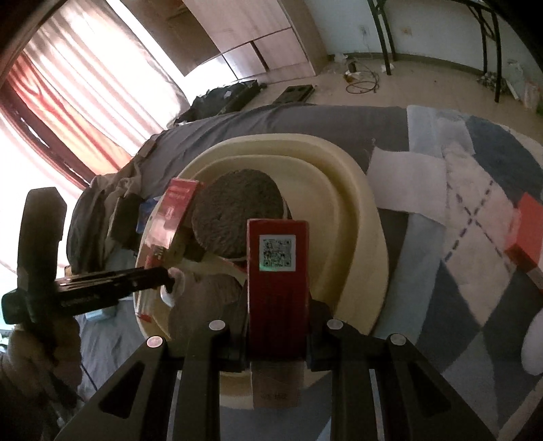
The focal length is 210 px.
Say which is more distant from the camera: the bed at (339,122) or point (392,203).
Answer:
the bed at (339,122)
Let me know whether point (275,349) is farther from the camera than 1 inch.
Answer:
yep
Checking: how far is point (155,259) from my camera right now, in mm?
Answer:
214 millimeters
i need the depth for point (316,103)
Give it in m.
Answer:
1.086 meters
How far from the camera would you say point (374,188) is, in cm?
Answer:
18.9 centimeters
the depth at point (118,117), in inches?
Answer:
46.3 inches
